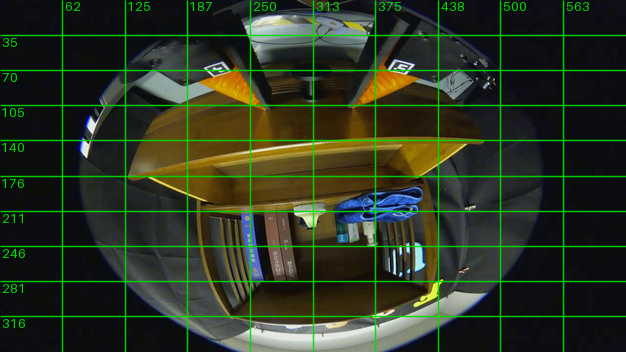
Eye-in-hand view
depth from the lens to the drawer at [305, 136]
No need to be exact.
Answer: 123 mm
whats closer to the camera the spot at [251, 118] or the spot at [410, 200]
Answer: the spot at [251, 118]
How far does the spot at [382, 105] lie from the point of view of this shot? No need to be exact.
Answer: 135 mm
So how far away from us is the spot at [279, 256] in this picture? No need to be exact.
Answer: 426 mm
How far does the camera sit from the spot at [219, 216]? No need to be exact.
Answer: 370 mm
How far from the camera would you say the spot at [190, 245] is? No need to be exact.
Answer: 618 mm
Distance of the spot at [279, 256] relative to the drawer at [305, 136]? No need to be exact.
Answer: 465 mm
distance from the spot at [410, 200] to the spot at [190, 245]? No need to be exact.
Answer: 1053 mm
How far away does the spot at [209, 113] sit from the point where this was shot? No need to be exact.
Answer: 137 mm
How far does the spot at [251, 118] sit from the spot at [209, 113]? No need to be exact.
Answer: 57 mm
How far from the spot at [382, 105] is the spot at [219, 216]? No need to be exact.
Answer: 452 mm
